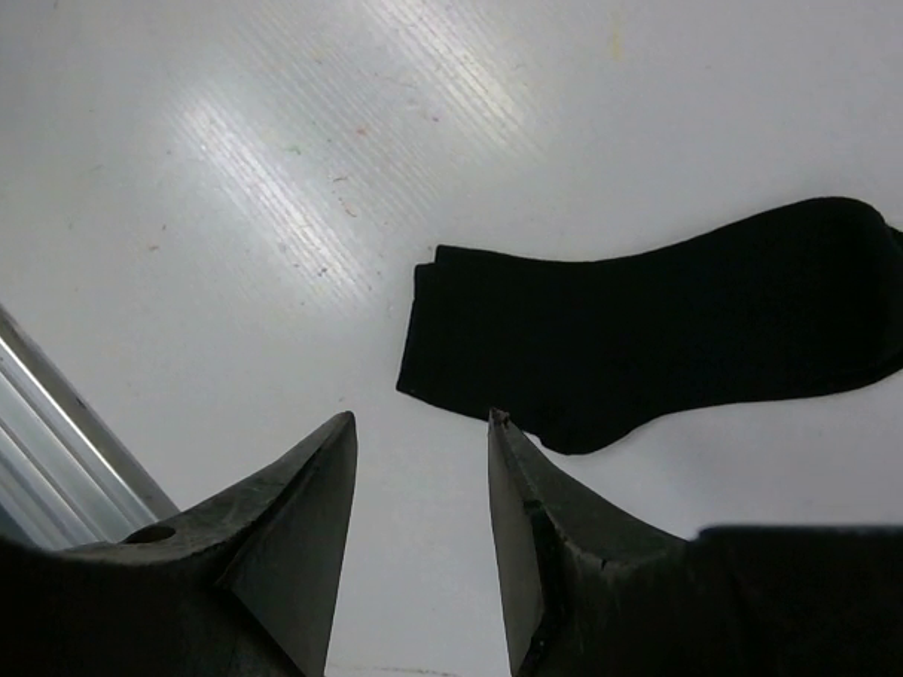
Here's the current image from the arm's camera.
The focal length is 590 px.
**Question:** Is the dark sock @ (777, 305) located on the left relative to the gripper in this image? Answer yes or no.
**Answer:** No.

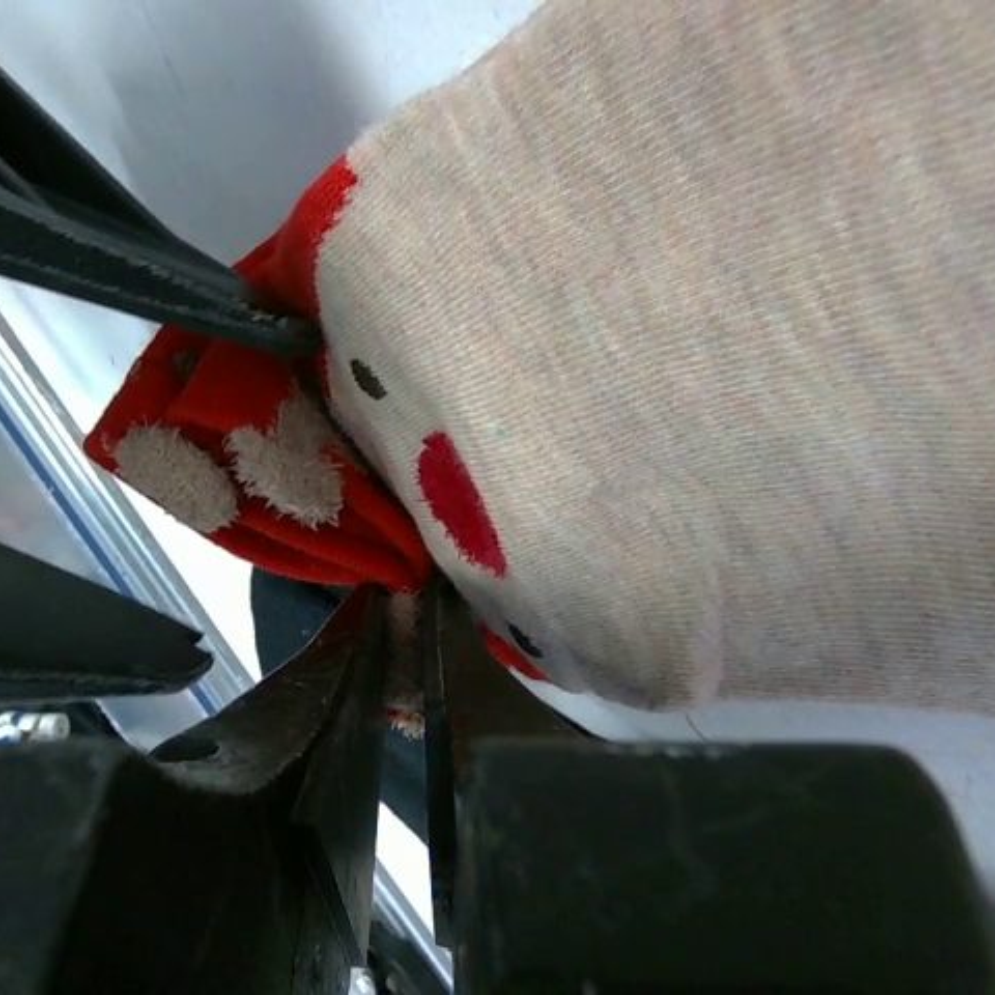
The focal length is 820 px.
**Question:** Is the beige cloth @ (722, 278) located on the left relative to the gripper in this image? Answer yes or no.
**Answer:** No.

